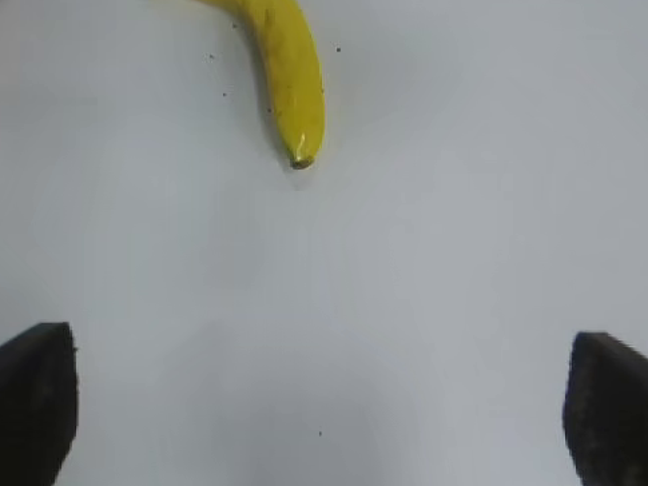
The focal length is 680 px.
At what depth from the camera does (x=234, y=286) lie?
0.394m

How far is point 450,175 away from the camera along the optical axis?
425 mm

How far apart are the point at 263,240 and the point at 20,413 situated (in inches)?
11.96

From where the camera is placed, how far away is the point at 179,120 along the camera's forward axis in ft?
1.435

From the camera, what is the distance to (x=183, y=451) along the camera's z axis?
359mm

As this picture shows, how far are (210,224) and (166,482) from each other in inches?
5.58

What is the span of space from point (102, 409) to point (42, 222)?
0.118 meters

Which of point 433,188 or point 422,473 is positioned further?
point 433,188

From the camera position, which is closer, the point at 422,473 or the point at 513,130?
the point at 422,473

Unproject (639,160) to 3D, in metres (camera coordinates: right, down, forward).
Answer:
(0.198, -0.052, 0.432)

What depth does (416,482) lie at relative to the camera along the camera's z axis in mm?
356

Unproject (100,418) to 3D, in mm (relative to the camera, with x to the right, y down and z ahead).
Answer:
(-115, 91, 364)

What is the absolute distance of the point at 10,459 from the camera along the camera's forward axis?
0.330 ft

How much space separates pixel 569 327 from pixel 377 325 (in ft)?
0.352

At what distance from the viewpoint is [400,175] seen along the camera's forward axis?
42.5 cm

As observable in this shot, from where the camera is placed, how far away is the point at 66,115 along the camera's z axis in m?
0.437

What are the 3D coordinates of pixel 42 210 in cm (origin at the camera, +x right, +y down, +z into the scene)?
(-16.8, -2.0, 41.0)

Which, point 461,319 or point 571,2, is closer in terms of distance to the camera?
point 461,319

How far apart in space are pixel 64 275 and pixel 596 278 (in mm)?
305

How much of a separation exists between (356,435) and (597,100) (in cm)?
26.9

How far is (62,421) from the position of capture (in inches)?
4.61
